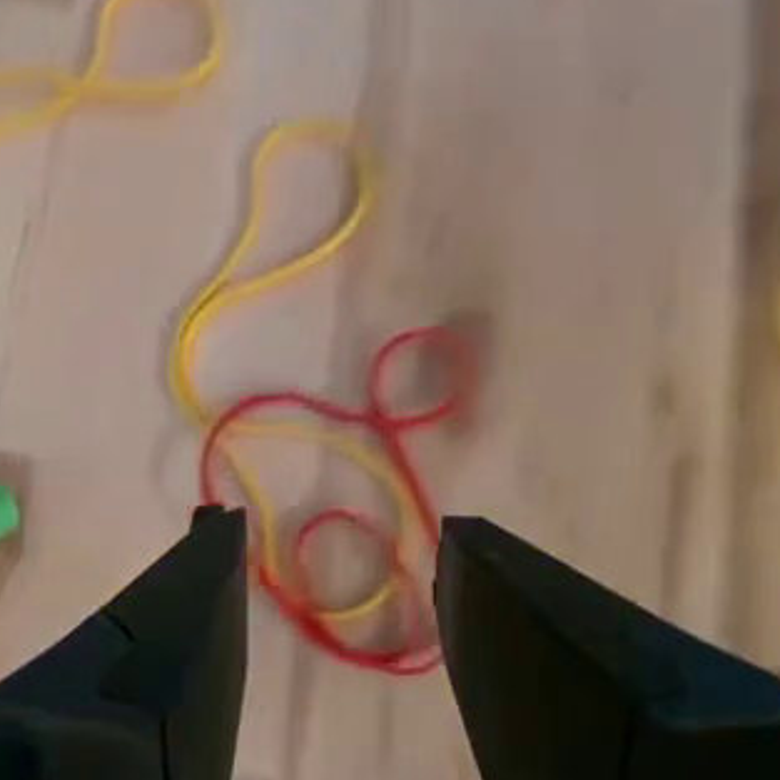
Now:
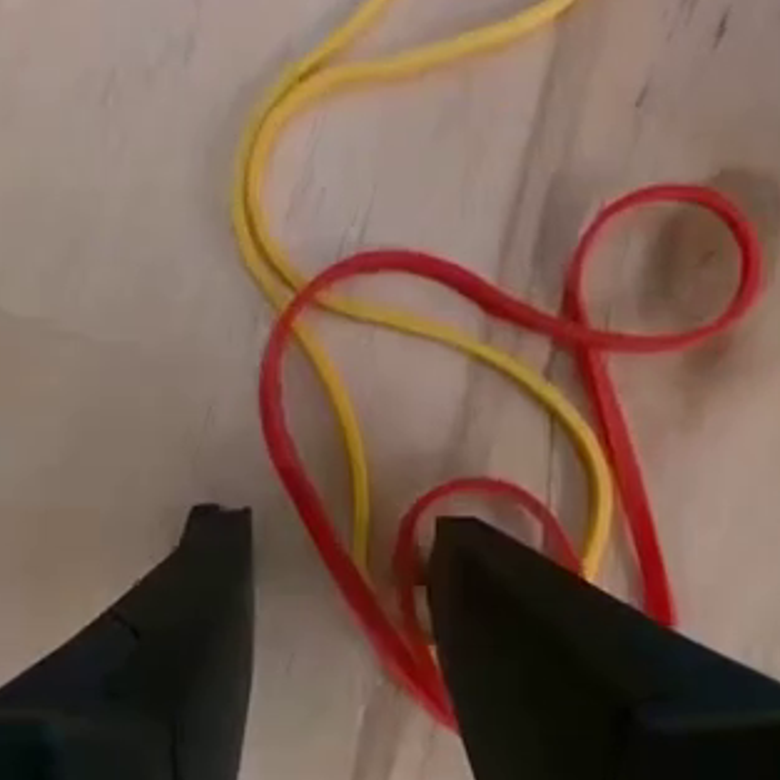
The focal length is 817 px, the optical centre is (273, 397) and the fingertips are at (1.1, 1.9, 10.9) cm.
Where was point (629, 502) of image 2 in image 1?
[424, 517]
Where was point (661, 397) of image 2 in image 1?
[438, 452]
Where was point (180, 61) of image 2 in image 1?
[131, 302]
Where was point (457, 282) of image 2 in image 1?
[307, 403]
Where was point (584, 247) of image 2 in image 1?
[376, 371]
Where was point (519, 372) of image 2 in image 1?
[350, 450]
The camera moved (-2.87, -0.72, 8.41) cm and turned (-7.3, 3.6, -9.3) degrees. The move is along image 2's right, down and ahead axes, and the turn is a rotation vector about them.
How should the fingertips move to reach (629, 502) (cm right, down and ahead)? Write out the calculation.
Same point in image 1: (424, 517)
Lens distortion: small
Without the rotation = (424, 517) rotated by (7.3, -3.6, 9.3) degrees = (358, 430)
Disparity in x = 358 - 629 = -271 px
Pixels from centre = 358 - 273 = 85 px
Depth = (focal length · move right - pixels from centre · move ahead) / disparity = (817 · (-2.87) - 85 · 8.41) / (-271) = (-2344.79 - 714.85) / (-271) = -3059.64 / (-271) = 11.3 cm
Right of the camera = (x - centre x) · depth / focal length = (629 - 273) · 11.3 / 817 = 4.9 cm
Down from the camera = (y - centre y) · depth / focal length = (502 - 397) · 11.3 / 817 = 1.5 cm
From the fingertips = (right, down, depth) - fingertips = (4.9, 1.5, 11.3) - (1.1, 1.9, 10.9) = (3.8, -0.4, 0.4) cm
Between the fingers? maybe
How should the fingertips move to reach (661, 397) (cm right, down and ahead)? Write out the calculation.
Same point in image 1: (438, 452)
Lens distortion: small
Without the rotation = (438, 452) rotated by (7.3, -3.6, 9.3) degrees = (383, 370)
Disparity in x = 383 - 661 = -278 px
Pixels from centre = 383 - 273 = 110 px
Depth = (focal length · move right - pixels from centre · move ahead) / disparity = (817 · (-2.87) - 110 · 8.41) / (-278) = (-2344.79 - 925.1) / (-278) = -3269.89 / (-278) = 11.8 cm
Right of the camera = (x - centre x) · depth / focal length = (661 - 273) · 11.8 / 817 = 5.6 cm
Down from the camera = (y - centre y) · depth / focal length = (397 - 397) · 11.8 / 817 = 0.0 cm
From the fingertips = (right, down, depth) - fingertips = (5.6, 0.0, 11.8) - (1.1, 1.9, 10.9) = (4.5, -1.9, 0.9) cm
Between the fingers? maybe
